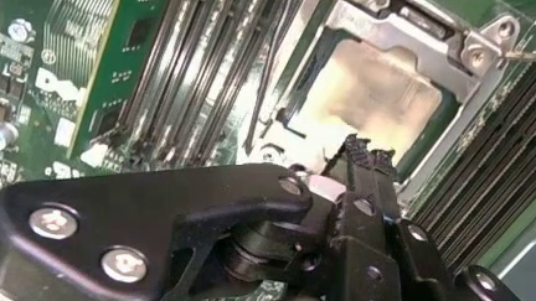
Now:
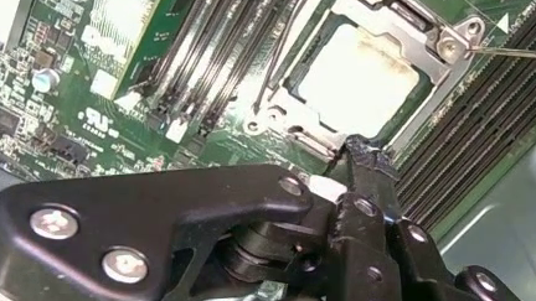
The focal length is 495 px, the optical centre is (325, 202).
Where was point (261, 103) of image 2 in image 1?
[252, 141]
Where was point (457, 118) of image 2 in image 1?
[491, 139]
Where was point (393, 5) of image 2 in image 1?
[403, 11]
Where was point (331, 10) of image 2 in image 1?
[327, 24]
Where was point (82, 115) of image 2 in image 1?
[50, 171]
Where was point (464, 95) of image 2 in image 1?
[499, 112]
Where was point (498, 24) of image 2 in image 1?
out of view
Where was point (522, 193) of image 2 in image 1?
out of view
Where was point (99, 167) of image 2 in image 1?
hidden
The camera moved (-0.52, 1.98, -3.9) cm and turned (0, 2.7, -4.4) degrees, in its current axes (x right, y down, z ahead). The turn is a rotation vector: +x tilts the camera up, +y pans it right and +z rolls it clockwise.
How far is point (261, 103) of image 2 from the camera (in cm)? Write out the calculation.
Match in image 1: (252, 141)
Lens distortion: small
Corrected for the turn = (252, 141) rotated by (0, -2.7, 4.4) degrees = (233, 134)
Disparity in y = 134 − 103 = 31 px
Pixels from centre = 134 − 202 = -68 px
Depth = (focal length × move down − pixels from centre × move ahead) / disparity = (495 × 1.98 − (-68) × (-3.9)) / 31 = (980.1 − 265.2) / 31 = 714.9 / 31 = 23.1 cm
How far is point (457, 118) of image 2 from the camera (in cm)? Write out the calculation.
Match in image 1: (491, 139)
Lens distortion: small
Corrected for the turn = (491, 139) rotated by (0, -2.7, 4.4) degrees = (470, 152)
Disparity in y = 152 − 118 = 34 px
Pixels from centre = 152 − 202 = -50 px
Depth = (focal length × move down − pixels from centre × move ahead) / disparity = (495 × 1.98 − (-50) × (-3.9)) / 34 = (980.1 − 195) / 34 = 785.1 / 34 = 23.1 cm
